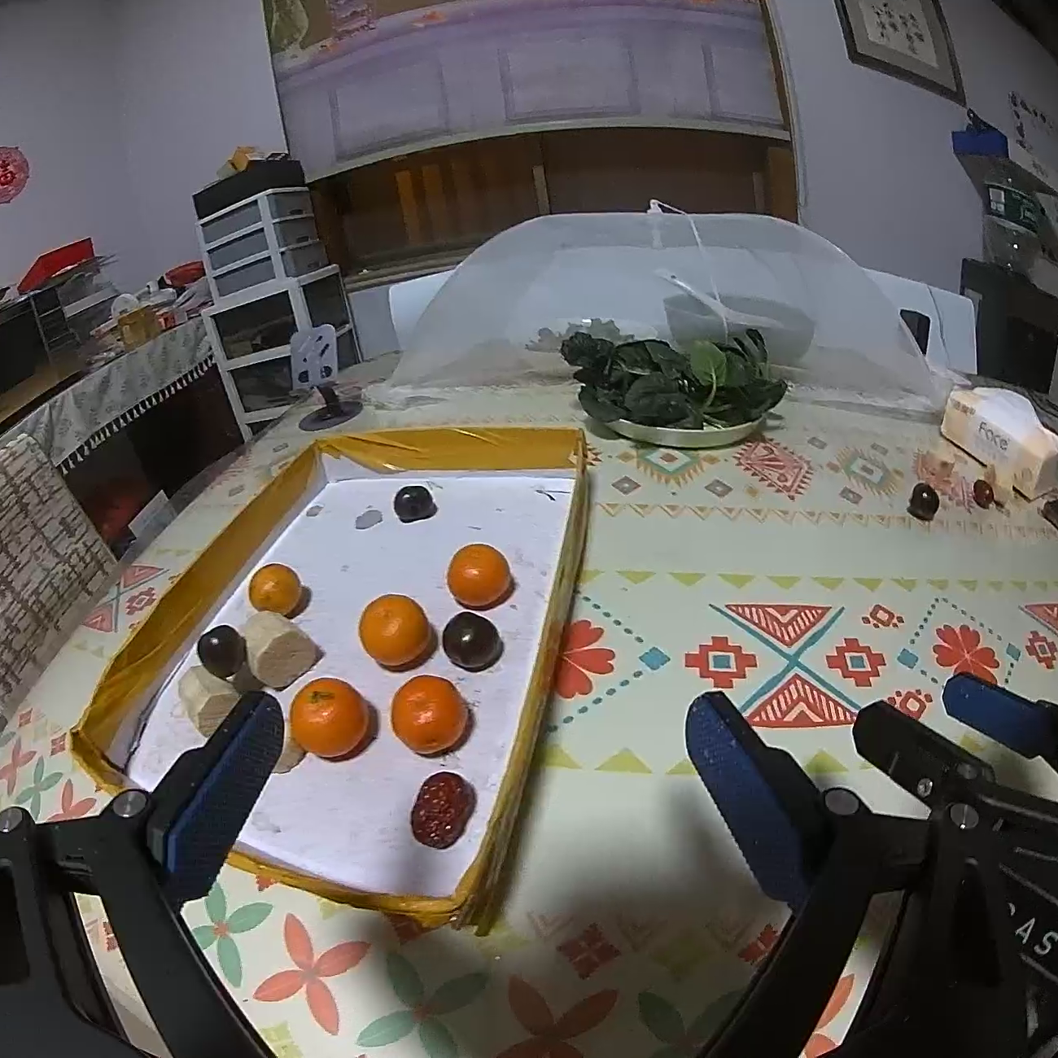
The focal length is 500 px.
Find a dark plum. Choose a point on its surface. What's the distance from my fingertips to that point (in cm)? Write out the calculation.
Where the fingertips would meet: pixel (485, 682), depth ≈ 13.1 cm
Dark plum: pixel (472, 640), depth ≈ 23.5 cm
Forward = object depth − fingertip depth = 23.5 − 13.1 = 10.4 cm
Right of the fingertips ≈ -0.6 cm
Down from the fingertips ≈ 0.7 cm
Straight-line distance = √(forward² + right² + down²) = √(10.4² + (-0.6)² + 0.7²) = 10.4 cm
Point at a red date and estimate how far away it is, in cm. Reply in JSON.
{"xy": [442, 808], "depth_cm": 17.1}
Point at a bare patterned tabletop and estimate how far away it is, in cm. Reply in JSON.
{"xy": [776, 587], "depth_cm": 25.7}
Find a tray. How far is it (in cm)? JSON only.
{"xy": [576, 522], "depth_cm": 27.8}
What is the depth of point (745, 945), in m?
0.120
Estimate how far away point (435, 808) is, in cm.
17.1
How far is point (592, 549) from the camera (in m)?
0.309
